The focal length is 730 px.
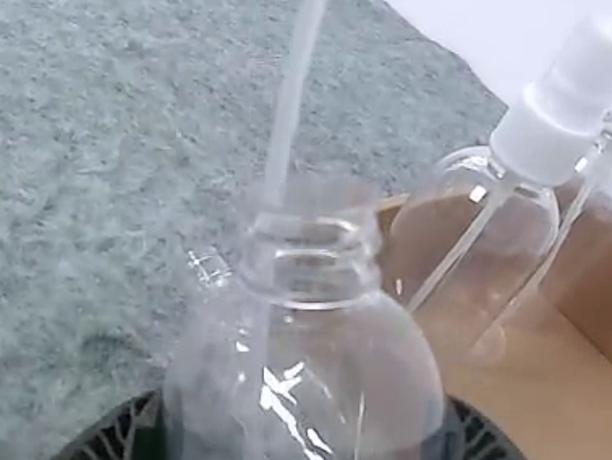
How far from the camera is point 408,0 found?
620mm

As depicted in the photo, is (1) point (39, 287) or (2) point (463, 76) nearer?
(1) point (39, 287)

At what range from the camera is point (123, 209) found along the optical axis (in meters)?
0.315

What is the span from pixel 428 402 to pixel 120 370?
0.515ft

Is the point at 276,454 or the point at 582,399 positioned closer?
the point at 276,454

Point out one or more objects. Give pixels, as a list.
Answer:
- open clear bottle (314, 342)

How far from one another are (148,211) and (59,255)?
0.175 ft

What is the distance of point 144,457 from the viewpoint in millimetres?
119

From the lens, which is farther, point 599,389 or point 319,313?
point 599,389

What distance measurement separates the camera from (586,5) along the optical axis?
53.1cm

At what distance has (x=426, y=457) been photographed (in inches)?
4.58

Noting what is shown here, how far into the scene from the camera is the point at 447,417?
121mm

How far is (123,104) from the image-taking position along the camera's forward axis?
371 millimetres

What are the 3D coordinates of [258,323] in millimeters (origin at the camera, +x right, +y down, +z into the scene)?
(-7, 15, 113)

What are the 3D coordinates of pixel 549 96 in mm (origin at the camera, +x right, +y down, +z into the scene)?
(71, -39, 217)

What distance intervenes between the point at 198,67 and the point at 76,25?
0.072 metres

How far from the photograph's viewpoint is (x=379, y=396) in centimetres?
11.5

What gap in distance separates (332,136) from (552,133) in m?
0.242
